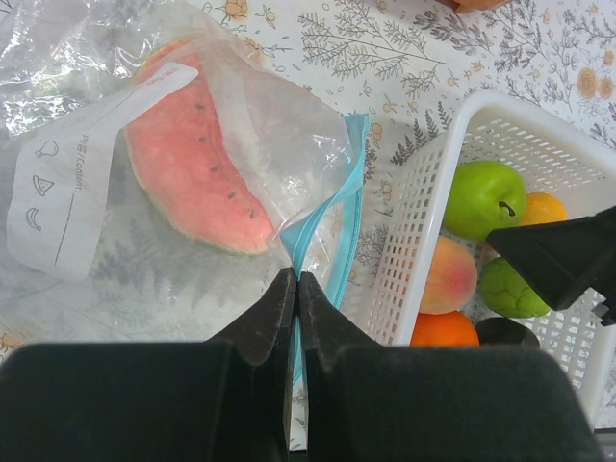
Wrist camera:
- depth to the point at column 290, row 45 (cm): 32.8
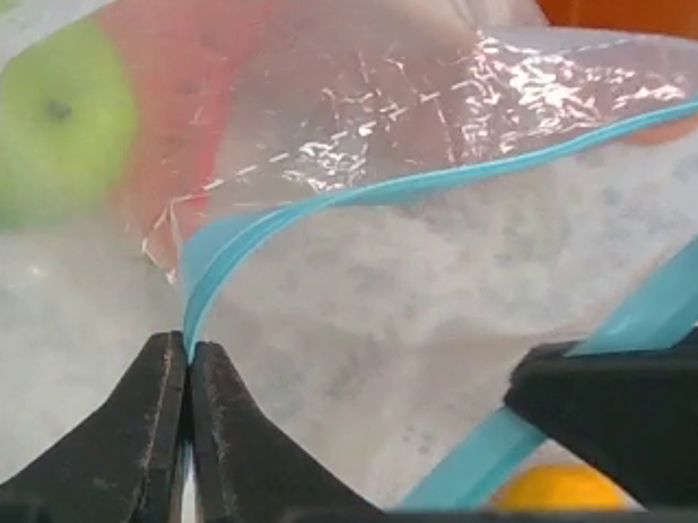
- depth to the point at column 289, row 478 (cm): 8.7
